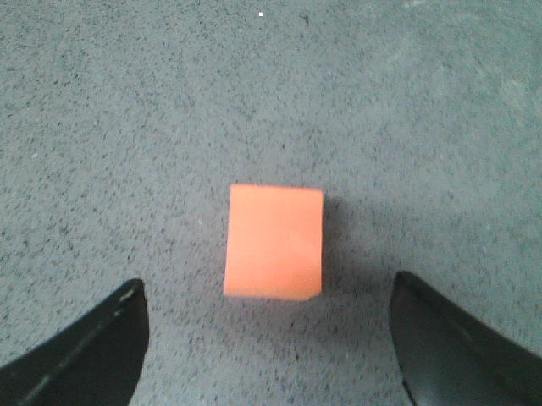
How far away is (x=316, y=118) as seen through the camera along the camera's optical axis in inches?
14.00

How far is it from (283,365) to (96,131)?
22.5 centimetres

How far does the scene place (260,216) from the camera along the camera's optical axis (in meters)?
0.257

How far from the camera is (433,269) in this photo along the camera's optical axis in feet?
1.056

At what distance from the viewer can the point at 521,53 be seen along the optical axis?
0.404 meters

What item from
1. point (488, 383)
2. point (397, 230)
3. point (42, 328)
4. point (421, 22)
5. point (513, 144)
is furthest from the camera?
point (421, 22)

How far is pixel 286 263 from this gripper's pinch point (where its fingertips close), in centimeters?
13.3

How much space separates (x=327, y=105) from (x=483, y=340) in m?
0.300

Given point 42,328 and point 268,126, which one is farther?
point 268,126

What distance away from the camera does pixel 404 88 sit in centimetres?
37.6

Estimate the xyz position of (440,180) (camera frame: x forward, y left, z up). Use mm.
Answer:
(349, -143, 10)

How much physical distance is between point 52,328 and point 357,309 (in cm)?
21.0

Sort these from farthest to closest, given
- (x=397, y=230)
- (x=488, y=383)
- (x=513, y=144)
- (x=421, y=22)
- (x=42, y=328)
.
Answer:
(x=421, y=22) → (x=513, y=144) → (x=397, y=230) → (x=42, y=328) → (x=488, y=383)

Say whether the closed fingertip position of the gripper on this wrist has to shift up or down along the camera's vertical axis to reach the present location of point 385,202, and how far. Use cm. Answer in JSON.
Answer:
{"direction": "up", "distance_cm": 2.4}

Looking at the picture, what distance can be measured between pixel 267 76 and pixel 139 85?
108 mm

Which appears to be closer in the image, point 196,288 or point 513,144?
point 196,288

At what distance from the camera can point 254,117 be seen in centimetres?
35.0

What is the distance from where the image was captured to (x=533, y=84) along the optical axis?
0.393 m

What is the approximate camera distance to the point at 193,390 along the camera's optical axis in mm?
275

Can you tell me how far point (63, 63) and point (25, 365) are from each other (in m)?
0.331

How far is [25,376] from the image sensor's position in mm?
69

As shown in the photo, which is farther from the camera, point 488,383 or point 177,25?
point 177,25

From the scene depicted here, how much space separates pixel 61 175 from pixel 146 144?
66mm

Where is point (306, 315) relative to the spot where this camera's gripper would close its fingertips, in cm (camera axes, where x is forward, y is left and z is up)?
(18.3, -2.5, -5.6)

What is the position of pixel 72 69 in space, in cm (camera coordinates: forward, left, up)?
(34.6, 16.1, 10.2)

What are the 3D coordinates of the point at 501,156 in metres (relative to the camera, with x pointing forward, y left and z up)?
(0.363, -0.202, 0.032)

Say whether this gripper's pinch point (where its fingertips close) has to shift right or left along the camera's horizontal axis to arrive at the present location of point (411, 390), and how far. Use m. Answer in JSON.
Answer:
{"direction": "right", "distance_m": 0.031}
